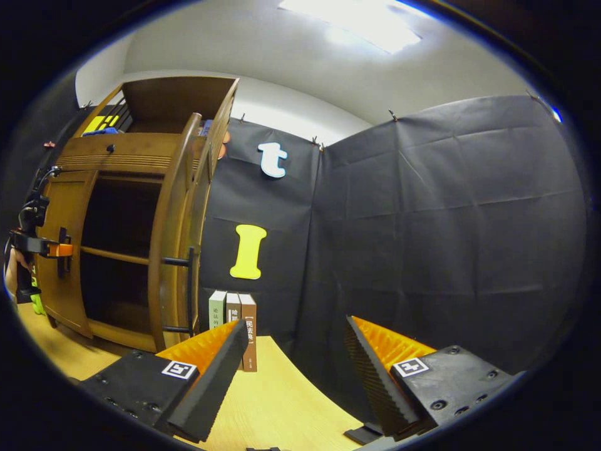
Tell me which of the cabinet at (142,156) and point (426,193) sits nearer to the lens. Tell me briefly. Going with the cabinet at (142,156).
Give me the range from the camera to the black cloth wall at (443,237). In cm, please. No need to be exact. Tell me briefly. 59 cm or so.
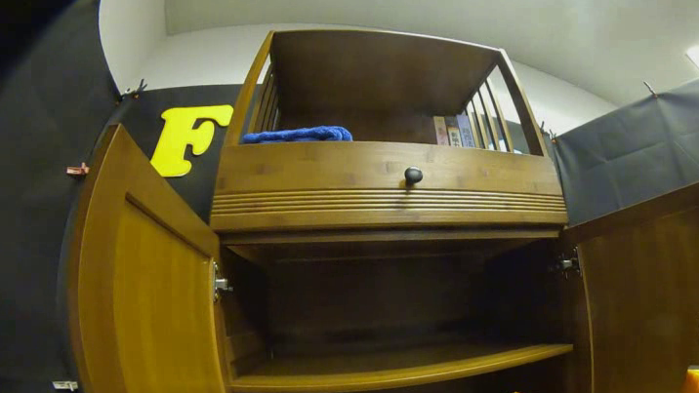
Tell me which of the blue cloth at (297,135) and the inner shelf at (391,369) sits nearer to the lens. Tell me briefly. Going with the inner shelf.
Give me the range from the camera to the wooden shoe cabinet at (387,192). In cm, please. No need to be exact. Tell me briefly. 44 cm or so.
